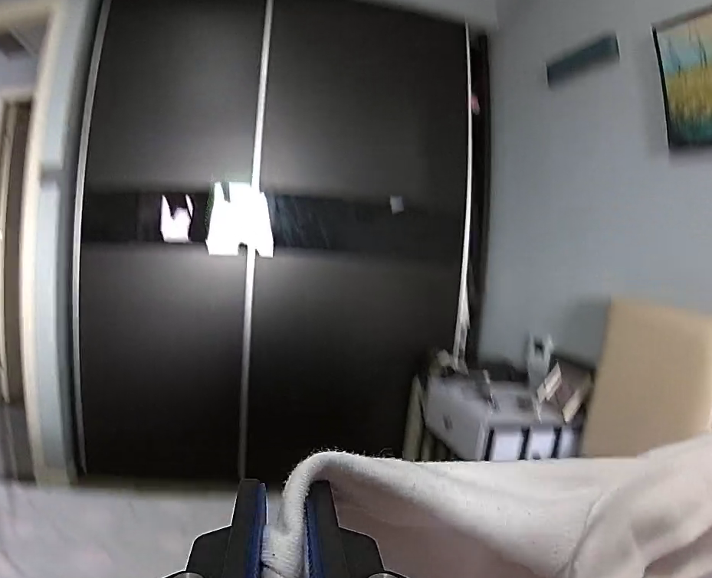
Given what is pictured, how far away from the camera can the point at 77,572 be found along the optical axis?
57.2 centimetres

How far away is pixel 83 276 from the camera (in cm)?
163.7

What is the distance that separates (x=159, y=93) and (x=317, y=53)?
0.67 meters

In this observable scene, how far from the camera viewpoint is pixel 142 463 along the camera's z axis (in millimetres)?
1708

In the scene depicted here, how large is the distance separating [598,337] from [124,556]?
56.96 inches

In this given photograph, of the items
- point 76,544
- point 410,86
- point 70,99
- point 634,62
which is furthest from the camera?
point 410,86

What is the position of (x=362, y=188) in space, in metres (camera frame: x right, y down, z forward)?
(0.035, -0.409, 1.900)

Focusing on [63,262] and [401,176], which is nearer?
[63,262]

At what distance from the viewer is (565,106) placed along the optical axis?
1.57 m

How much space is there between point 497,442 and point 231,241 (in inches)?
47.04

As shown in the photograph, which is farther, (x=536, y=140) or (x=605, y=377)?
(x=536, y=140)

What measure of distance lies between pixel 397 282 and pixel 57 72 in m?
1.65

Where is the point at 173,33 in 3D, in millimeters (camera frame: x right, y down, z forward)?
(-698, -1108, 1669)

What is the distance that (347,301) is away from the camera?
1900mm

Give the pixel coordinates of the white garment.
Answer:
[549,540]

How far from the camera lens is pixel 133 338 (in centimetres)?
169.5

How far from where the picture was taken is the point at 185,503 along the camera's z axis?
886mm

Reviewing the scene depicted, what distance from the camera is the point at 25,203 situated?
1479 millimetres
